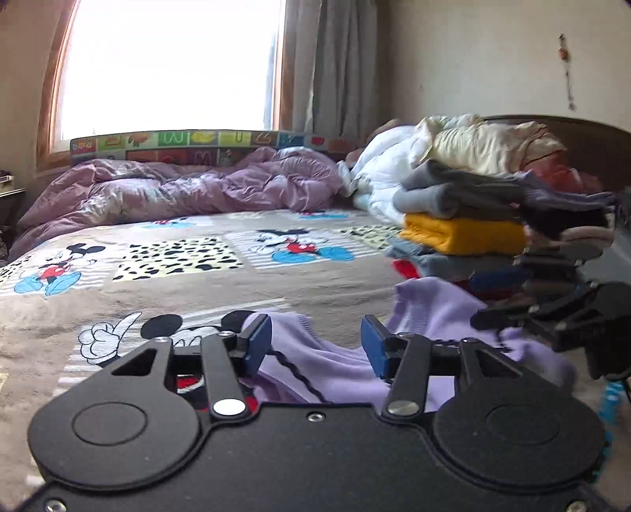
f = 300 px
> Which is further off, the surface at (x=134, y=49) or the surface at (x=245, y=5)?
the surface at (x=245, y=5)
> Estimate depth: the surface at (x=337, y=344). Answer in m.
0.315 m
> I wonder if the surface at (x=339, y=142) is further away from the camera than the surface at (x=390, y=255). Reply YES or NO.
YES
